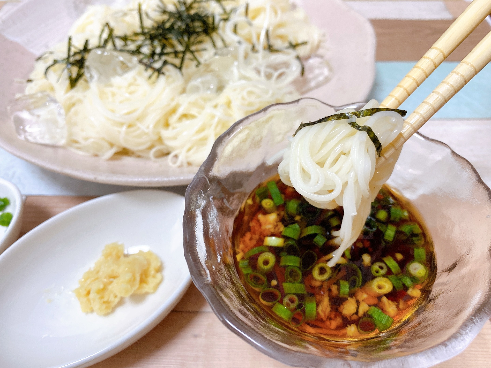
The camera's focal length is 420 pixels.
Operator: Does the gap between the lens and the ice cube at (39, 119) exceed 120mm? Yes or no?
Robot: Yes
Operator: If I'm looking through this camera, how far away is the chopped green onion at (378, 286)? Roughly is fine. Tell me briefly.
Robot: 159mm or so.
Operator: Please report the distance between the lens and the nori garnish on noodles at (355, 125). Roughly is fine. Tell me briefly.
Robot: It's 136mm away.
